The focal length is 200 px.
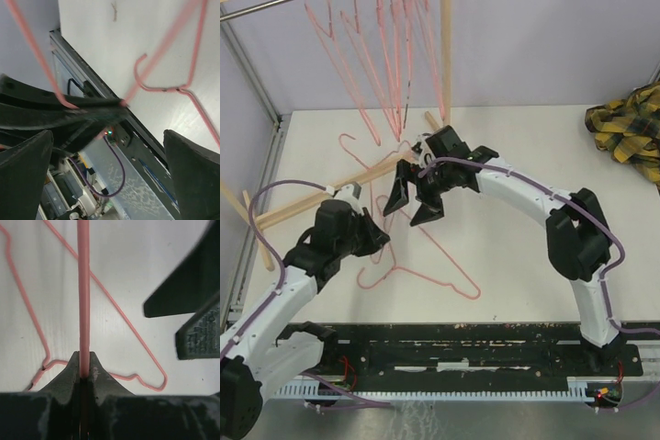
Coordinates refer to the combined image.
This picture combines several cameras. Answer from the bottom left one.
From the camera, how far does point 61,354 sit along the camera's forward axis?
0.25 m

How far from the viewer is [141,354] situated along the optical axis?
0.33 m

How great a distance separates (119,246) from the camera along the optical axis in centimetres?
29.1

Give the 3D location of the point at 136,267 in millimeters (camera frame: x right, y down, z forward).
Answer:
(40, -96, 313)

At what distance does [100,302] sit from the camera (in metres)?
0.28

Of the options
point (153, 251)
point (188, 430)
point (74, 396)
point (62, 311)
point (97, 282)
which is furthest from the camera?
point (153, 251)

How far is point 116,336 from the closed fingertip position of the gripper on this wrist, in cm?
15.5

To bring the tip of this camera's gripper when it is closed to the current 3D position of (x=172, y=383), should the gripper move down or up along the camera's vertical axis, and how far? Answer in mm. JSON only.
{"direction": "down", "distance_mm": 81}

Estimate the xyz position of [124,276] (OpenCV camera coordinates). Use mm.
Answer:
(21, -80, 301)

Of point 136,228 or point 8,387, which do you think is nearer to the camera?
point 8,387

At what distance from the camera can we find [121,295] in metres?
0.30

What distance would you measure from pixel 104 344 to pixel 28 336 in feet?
0.36

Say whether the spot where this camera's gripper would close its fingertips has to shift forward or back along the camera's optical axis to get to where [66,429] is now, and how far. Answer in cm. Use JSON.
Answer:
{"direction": "back", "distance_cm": 9.5}

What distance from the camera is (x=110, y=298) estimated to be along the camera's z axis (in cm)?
28.6

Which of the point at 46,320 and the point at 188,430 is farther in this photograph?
the point at 46,320

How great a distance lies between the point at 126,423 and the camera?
0.03m

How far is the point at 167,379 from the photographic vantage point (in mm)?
374

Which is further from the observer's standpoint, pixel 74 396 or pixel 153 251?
pixel 153 251

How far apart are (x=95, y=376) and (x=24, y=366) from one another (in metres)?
0.16

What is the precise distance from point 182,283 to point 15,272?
0.17 metres

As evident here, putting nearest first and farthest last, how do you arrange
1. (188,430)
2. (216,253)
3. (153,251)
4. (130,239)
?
(188,430) → (216,253) → (130,239) → (153,251)

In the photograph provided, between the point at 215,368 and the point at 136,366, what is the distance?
0.24 m

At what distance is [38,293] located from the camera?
0.23 meters

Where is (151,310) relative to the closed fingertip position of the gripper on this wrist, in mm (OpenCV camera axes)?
(52, -35, 19)

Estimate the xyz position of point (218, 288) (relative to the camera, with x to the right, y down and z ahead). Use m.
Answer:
(0.083, -0.032, 0.162)

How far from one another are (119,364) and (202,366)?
0.725 ft
